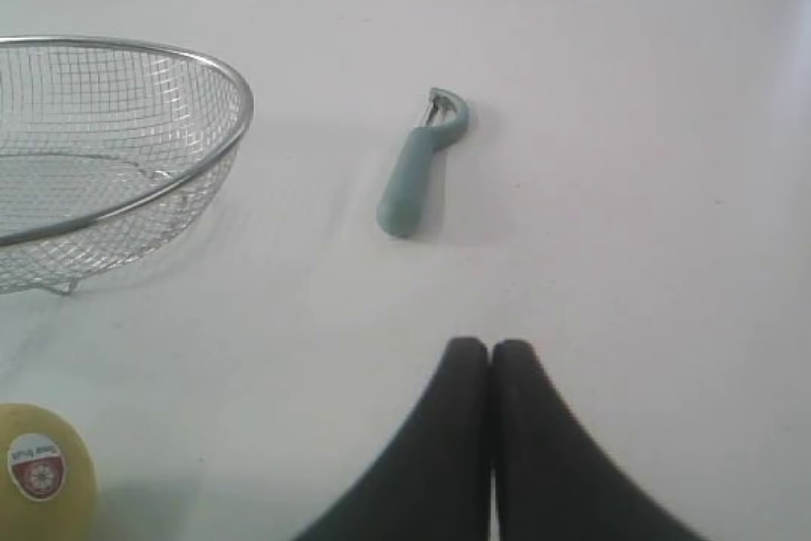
If the lemon located at (38, 494) were picked up and set down at the teal-handled peeler located at (411, 179), it would have traveled across the image to the right.
Vertical direction of the teal-handled peeler located at (411, 179) from the lemon located at (38, 494) in the frame: up
the depth move for the lemon located at (38, 494) to reach the teal-handled peeler located at (411, 179), relative to the camera, is farther
